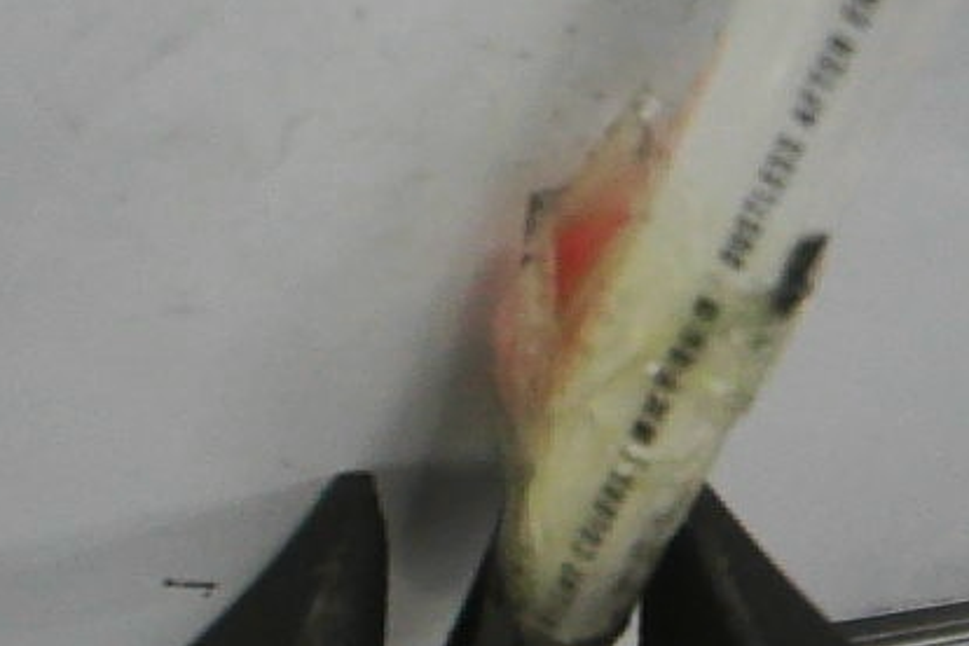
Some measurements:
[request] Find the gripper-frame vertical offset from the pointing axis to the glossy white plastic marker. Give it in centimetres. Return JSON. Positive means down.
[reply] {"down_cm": -3.9}
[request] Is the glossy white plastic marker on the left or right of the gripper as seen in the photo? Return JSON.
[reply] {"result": "right"}
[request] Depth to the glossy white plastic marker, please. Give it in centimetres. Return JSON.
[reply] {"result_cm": 8.5}
